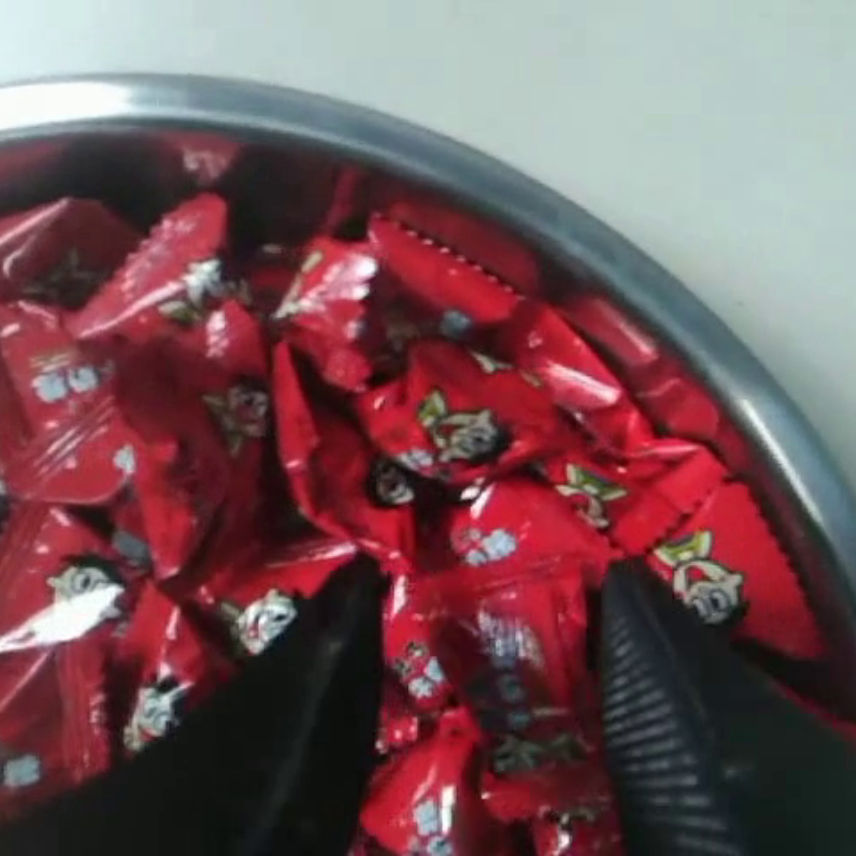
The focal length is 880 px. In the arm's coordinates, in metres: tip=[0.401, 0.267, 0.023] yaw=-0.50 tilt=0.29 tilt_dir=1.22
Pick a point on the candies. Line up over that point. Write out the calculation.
Candies: pixel (450, 430)
Spot straight below the gripper: (498, 582)
Error right in the picture ≈ -0.008 m
Error up in the picture ≈ 0.025 m
Picture right, in the arm's axes = (cos(yaw), sin(yaw)) = (cos(-0.50), sin(-0.50)) = (0.878, -0.479)
Picture up, in the arm's axes = (-sin(yaw), cos(yaw)) = (0.479, 0.878)
Move = error right × picture right + error up × picture up = -0.008 × (0.878, -0.479) + 0.025 × (0.479, 0.878) = (0.005, 0.026) m
New position = tip + move = (0.401, 0.267) + (0.005, 0.026) = (0.406, 0.293) m
Length of the move = √(0.005² + 0.026²) = 0.026 m
Lined up before the move (within 0.02 m)? 0.026 ≥ 0.02, so no
